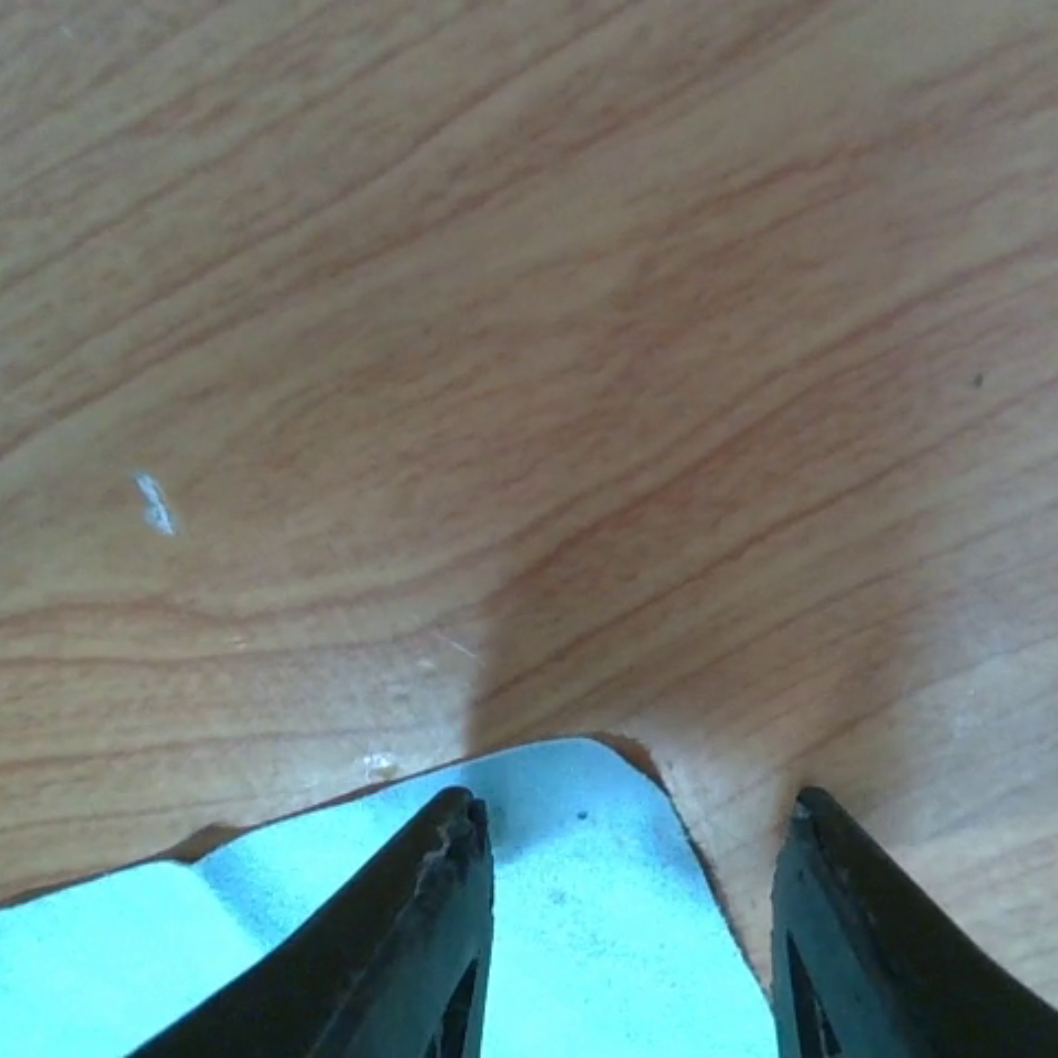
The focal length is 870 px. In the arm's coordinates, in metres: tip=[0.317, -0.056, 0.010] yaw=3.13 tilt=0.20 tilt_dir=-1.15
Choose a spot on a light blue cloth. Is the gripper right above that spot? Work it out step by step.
Light blue cloth: pixel (616, 959)
Where the gripper would land: (633, 810)
Offset right in the picture ≈ -0.002 m
Offset up in the picture ≈ -0.022 m
Picture right, in the arm's axes = (cos(yaw), sin(yaw)) = (cos(3.13), sin(3.13)) = (-1.000, 0.012)
Picture up, in the arm's axes = (-sin(yaw), cos(yaw)) = (-0.012, -1.000)
Move = offset right × picture right + offset up × picture up = -0.002 × (-1.000, 0.012) + (-0.022) × (-0.012, -1.000) = (0.002, 0.022) m
Goal = tip + move = (0.317, -0.056) + (0.002, 0.022) = (0.319, -0.034) m
Length of the move = √(0.002² + 0.022²) = 0.022 m
Lined up (within 0.02 m)? 0.022 ≥ 0.02, so no
